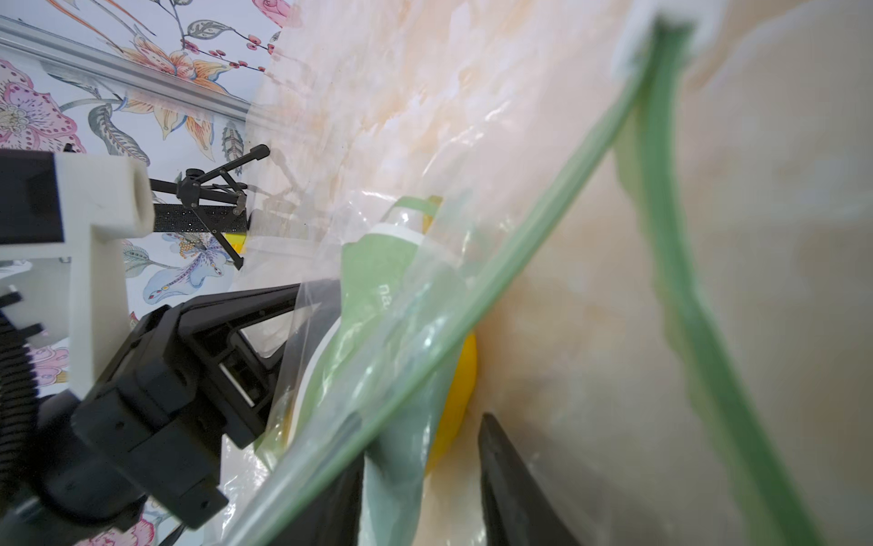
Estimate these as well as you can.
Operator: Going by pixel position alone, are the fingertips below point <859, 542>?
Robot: No.
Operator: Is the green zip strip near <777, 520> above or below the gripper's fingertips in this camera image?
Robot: In the camera image, the green zip strip near <777, 520> is below the gripper's fingertips.
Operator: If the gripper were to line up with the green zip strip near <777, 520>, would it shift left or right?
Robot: The answer is right.
